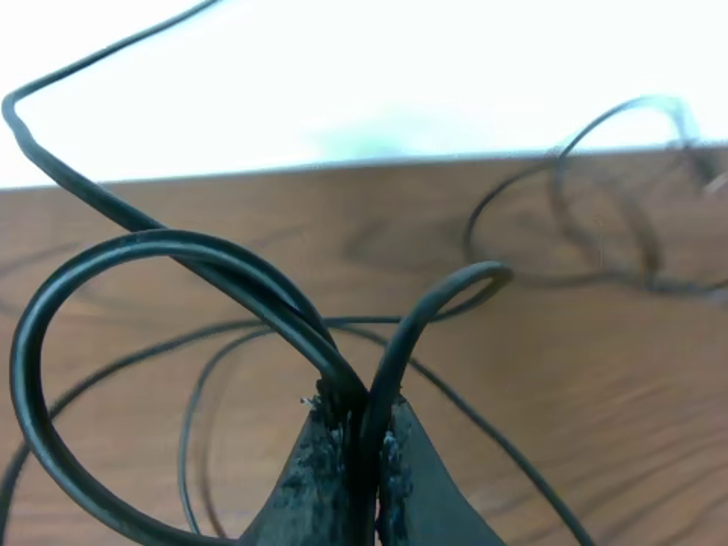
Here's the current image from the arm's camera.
- In this image, is the spot at pixel (440, 244) over 20 cm away from the camera?
- Yep
- How far from the camera would you say the spot at pixel (392, 203) is?
- The z-distance from the camera to the spot at pixel (392, 203) is 47.0 cm.
- Camera-to-spot at pixel (578, 211) range?
- The distance between the lens and the spot at pixel (578, 211) is 47.9 cm.
- Find the depth of the spot at pixel (498, 317).
- The camera is separated from the spot at pixel (498, 317) by 43.0 cm.
- Estimate depth: the spot at pixel (428, 360).
- The spot at pixel (428, 360) sits 41.1 cm from the camera.
- Next: depth of the spot at pixel (622, 244) minus depth of the spot at pixel (116, 355).
- The front-to-back separation from the spot at pixel (116, 355) back to the spot at pixel (622, 244) is 7.1 cm.
- Any idea how far the spot at pixel (498, 317) is from the spot at pixel (622, 244)?
- The distance of the spot at pixel (498, 317) from the spot at pixel (622, 244) is about 14.6 cm.
